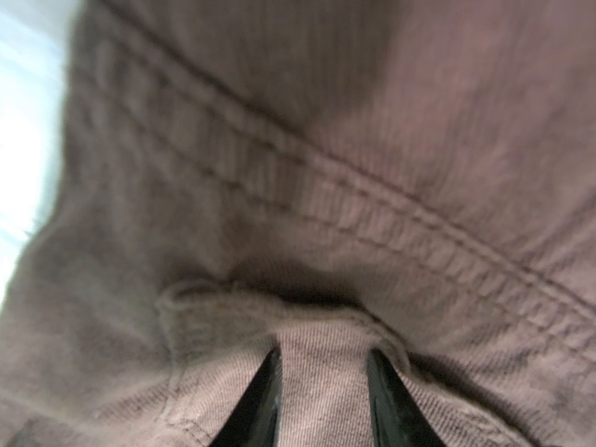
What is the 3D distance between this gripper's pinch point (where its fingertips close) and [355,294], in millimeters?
29

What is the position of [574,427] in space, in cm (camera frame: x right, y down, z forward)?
(10.3, 7.1, 8.4)

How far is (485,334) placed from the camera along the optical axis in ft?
0.260

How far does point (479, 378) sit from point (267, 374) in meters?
0.076

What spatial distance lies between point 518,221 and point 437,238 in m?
0.022

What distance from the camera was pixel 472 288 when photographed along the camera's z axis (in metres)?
0.075

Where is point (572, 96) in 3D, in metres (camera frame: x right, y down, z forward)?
(0.064, -0.028, 0.052)

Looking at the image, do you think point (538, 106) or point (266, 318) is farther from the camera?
point (266, 318)

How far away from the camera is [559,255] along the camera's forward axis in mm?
65

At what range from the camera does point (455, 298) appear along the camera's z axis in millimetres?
78

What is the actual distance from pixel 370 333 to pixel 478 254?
4.4 centimetres

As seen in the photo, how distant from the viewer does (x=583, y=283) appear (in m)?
0.066

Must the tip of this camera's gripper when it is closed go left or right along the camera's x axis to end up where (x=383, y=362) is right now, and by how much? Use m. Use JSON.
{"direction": "right", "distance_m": 0.020}

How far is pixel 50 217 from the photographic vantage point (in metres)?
0.098

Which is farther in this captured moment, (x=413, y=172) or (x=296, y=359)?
(x=296, y=359)

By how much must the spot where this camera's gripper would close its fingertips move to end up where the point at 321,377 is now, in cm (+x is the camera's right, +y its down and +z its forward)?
(0.1, 0.8, 0.5)

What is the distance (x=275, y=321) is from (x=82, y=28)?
3.88 inches

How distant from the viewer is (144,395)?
11.9cm

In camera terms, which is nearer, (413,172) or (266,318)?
(413,172)

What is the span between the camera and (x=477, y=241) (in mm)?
70

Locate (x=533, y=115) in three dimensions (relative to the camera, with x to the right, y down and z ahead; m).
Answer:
(0.057, -0.025, 0.055)

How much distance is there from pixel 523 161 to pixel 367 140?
40 millimetres

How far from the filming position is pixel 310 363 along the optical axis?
9.9 centimetres

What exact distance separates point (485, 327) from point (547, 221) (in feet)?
0.123

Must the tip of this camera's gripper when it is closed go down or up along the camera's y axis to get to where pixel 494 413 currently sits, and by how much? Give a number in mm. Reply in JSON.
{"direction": "down", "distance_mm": 19}
